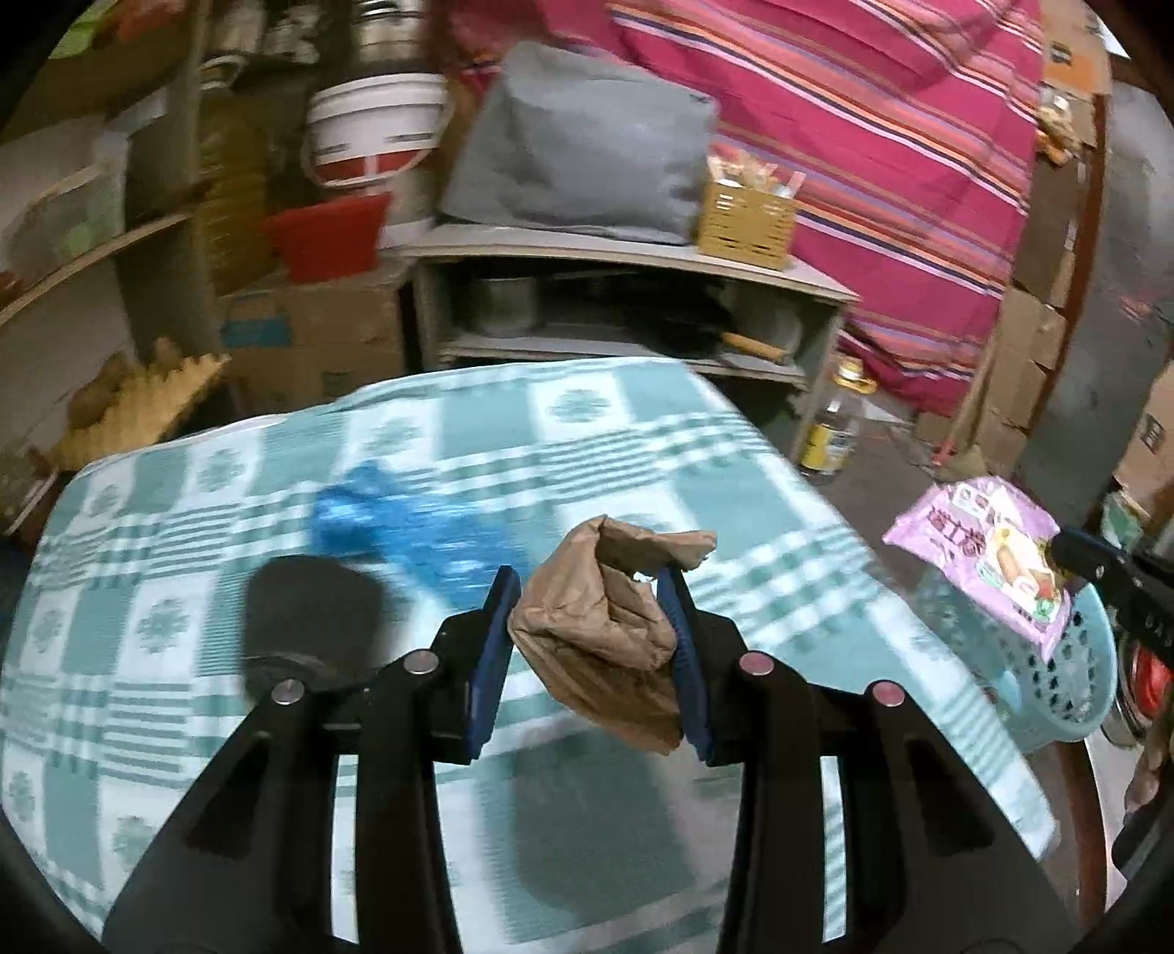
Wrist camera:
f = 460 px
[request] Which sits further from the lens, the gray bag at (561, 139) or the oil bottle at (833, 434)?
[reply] The oil bottle is the more distant one.
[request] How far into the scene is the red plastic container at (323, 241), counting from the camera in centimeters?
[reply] 55.7 centimeters.
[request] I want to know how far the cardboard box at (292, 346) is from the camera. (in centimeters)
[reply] 58.3 centimeters or so.
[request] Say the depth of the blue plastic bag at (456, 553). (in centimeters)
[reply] Roughly 21.4 centimeters from the viewpoint.
